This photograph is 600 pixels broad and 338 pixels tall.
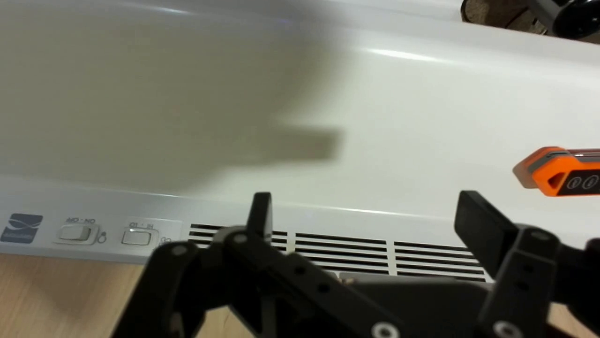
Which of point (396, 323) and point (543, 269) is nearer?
point (396, 323)

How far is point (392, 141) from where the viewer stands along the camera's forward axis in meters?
0.274

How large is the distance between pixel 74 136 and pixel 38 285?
0.363ft

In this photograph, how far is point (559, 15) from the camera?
2.335 feet

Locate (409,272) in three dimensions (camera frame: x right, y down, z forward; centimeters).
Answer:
(9.4, 8.9, 29.9)

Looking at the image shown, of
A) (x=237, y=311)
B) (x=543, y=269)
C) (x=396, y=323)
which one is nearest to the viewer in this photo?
(x=396, y=323)

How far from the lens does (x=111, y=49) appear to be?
0.726ft

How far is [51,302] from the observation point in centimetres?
24.2

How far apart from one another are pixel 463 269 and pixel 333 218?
125 millimetres

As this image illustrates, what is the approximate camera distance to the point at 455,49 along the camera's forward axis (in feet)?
0.769

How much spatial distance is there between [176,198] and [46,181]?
4.26 inches

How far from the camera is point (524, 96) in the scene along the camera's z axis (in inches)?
9.91

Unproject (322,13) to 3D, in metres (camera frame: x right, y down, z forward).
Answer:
(0.013, -0.102, 0.225)

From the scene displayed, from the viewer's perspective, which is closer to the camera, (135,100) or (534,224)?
(135,100)

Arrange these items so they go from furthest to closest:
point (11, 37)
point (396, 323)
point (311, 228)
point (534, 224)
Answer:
1. point (534, 224)
2. point (311, 228)
3. point (11, 37)
4. point (396, 323)

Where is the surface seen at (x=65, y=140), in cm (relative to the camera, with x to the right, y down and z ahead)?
(-18.3, -2.3, 26.6)

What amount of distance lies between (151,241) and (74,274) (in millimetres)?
55

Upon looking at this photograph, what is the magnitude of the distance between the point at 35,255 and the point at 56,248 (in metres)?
0.014

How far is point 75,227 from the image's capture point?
27.8 centimetres

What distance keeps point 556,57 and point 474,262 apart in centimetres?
17.9

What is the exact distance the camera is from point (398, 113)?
0.849 feet

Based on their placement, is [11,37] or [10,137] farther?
[10,137]

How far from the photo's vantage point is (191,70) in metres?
0.232
